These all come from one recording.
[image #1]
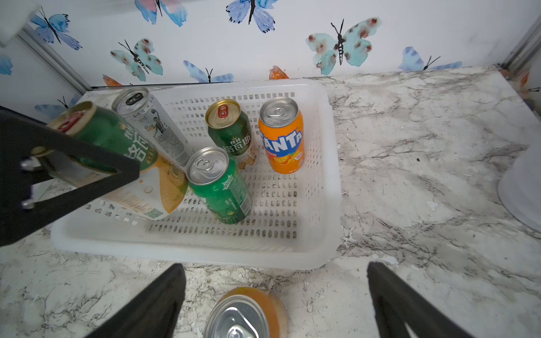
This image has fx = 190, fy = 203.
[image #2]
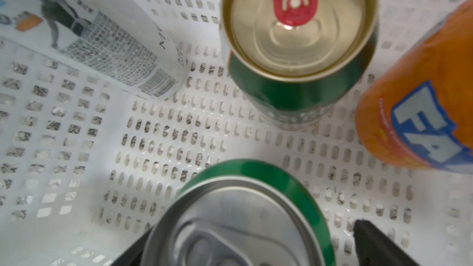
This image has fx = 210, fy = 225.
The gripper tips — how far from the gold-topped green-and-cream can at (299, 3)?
9.0 cm
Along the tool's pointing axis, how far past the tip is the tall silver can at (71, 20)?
3.5 cm
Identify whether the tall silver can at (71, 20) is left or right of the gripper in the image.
left
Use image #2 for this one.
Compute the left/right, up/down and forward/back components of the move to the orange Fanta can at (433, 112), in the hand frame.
right 6.8 cm, up 5.4 cm, forward 1.0 cm
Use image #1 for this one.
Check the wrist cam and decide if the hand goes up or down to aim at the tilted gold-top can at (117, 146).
up
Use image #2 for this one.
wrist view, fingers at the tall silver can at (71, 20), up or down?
up
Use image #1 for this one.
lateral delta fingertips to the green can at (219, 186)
left 6.2 cm
